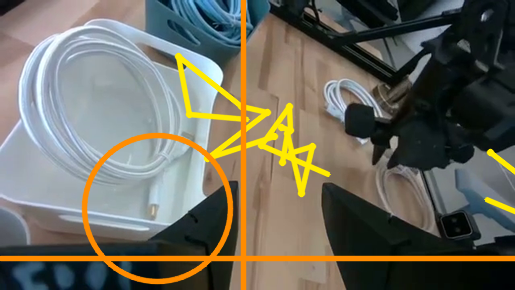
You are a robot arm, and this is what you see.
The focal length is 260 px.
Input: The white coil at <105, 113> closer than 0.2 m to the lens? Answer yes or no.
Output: No.
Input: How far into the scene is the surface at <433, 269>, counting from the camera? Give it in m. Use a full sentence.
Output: From the viewpoint of this photo, the surface at <433, 269> is 0.047 m away.
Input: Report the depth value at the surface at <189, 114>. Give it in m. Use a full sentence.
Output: Looking through the camera, the surface at <189, 114> is about 0.319 m away.
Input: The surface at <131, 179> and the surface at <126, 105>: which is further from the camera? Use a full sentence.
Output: Of the surface at <131, 179> and the surface at <126, 105>, the one with the larger depth is the surface at <126, 105>.
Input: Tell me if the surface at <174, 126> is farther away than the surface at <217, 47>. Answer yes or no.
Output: No.
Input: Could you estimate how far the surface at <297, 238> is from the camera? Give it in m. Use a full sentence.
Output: The estimated depth of the surface at <297, 238> from the camera is 0.325 m.
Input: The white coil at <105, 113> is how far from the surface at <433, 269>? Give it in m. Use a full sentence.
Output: The straight-line distance between the surface at <433, 269> and the white coil at <105, 113> is 0.321 m.
